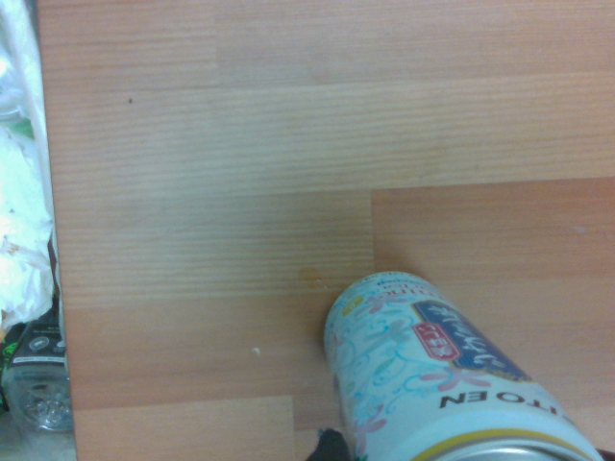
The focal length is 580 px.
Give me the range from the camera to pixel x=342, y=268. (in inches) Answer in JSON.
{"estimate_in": 10}
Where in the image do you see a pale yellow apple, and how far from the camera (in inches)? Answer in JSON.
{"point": null, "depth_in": null}
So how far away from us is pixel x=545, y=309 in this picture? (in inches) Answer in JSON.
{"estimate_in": 10}
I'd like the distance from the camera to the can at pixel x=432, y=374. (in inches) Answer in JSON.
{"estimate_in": 5}
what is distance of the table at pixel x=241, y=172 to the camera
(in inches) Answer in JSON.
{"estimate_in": 10}
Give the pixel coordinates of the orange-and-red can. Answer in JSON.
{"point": null}
